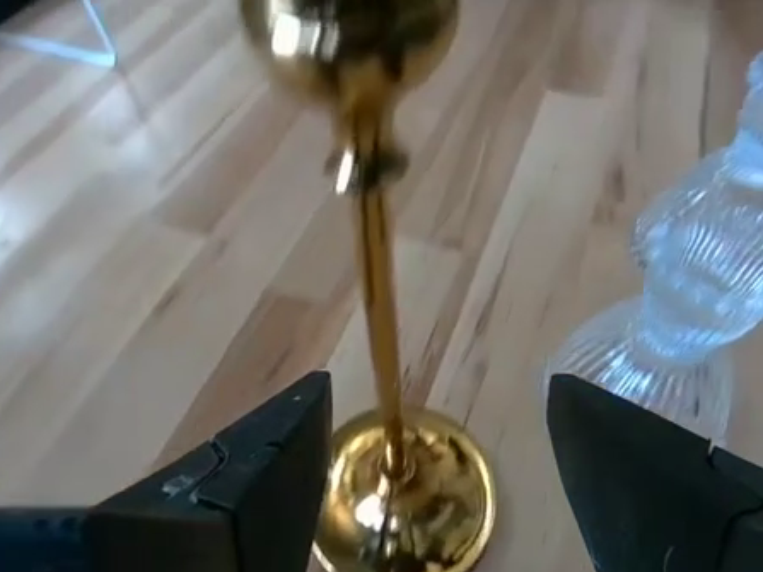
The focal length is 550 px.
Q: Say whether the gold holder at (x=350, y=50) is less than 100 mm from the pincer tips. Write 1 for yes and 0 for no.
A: 1
